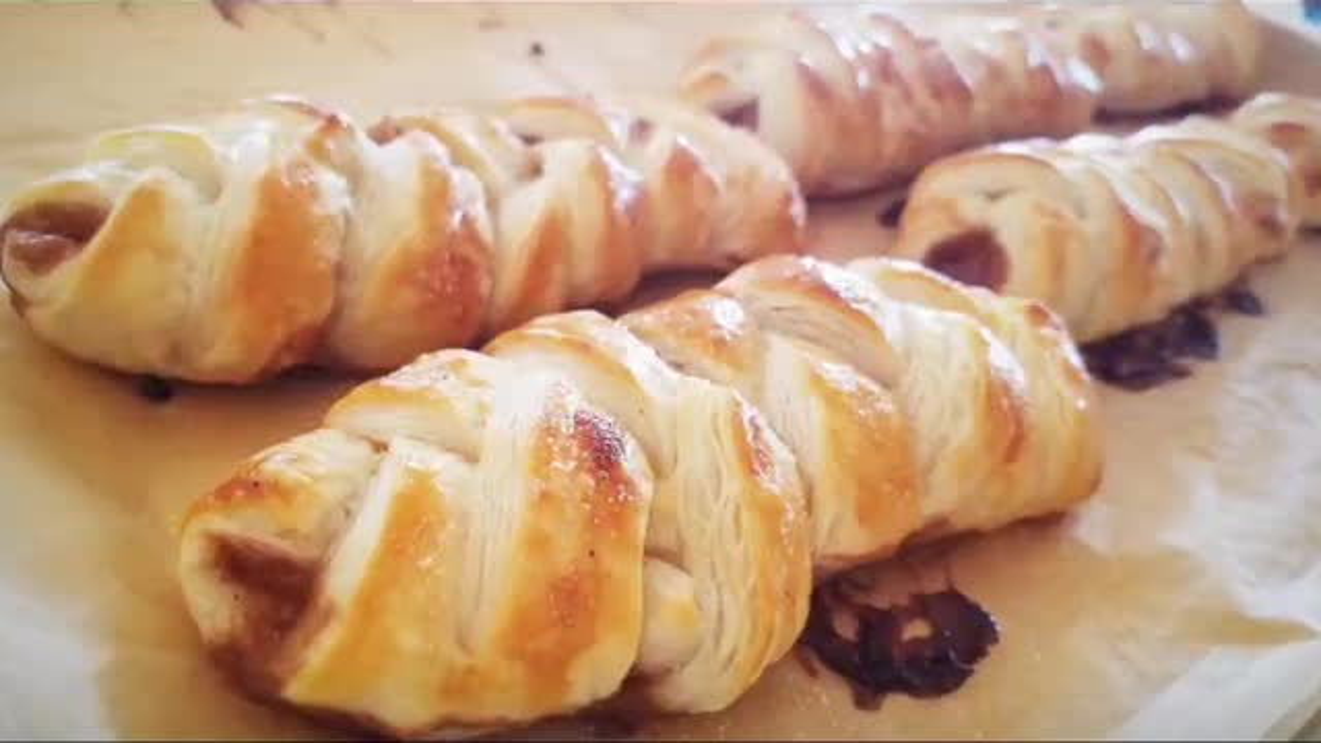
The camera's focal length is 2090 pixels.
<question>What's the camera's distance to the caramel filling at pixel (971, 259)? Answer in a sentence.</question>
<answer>From where the picture was taken, the caramel filling at pixel (971, 259) is about 46 cm away.</answer>
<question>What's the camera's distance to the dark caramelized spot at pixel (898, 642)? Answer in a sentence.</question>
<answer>From where the picture was taken, the dark caramelized spot at pixel (898, 642) is about 38 cm away.</answer>
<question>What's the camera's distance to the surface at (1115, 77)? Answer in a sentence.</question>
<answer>From where the picture was taken, the surface at (1115, 77) is about 55 cm away.</answer>
